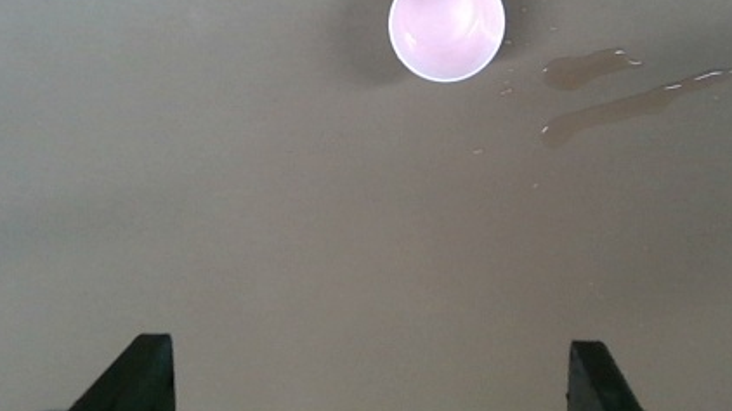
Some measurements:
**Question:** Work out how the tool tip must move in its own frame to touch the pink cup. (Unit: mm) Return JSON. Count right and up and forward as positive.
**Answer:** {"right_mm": 33, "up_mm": 114, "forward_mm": 342}

